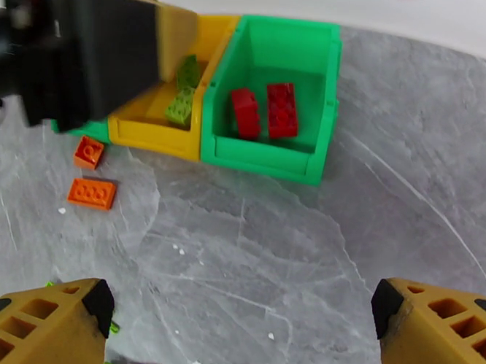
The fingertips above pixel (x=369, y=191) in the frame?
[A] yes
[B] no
[B] no
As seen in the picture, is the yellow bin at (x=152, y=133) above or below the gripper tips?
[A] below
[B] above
[B] above
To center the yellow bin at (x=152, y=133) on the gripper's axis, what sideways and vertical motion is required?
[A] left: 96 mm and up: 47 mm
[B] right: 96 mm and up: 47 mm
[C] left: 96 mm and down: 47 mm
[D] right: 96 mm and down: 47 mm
[C] left: 96 mm and down: 47 mm
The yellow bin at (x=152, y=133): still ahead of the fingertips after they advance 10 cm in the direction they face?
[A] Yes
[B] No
[A] Yes
